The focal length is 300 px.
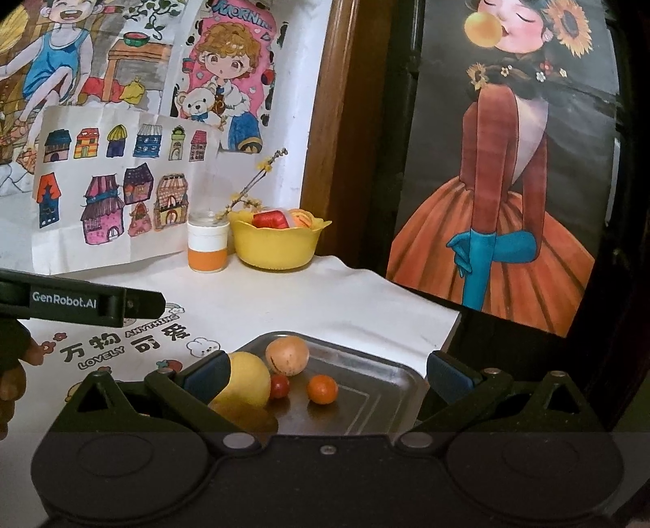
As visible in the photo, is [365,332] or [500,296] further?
[500,296]

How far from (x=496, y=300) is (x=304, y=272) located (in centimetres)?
53.6

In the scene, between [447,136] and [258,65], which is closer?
[258,65]

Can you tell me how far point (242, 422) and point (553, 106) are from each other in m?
0.92

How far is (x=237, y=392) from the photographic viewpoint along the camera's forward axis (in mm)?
223

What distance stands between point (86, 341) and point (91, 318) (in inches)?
10.40

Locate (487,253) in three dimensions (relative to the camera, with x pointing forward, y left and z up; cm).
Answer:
(73.6, -42.8, 7.2)

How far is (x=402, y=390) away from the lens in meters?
0.29

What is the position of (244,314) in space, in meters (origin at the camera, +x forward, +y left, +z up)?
(0.429, 0.120, -0.050)

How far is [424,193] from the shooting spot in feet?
2.56

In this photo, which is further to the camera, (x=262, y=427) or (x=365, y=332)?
(x=365, y=332)

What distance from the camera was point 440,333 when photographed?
456mm

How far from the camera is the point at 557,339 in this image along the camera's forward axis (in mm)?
680

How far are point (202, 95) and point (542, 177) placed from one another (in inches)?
31.87

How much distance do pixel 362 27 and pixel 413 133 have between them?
328mm

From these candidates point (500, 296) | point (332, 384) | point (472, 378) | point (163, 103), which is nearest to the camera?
point (472, 378)

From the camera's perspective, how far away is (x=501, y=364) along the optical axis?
2.576ft

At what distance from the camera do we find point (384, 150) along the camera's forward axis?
800 mm

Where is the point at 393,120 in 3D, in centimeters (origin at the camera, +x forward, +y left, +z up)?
(76.2, -18.7, 44.9)

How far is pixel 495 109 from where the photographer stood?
620mm

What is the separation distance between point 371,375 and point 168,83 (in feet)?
1.83

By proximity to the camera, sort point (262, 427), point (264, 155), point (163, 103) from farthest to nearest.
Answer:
point (264, 155) → point (163, 103) → point (262, 427)

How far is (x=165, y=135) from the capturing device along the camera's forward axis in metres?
0.43
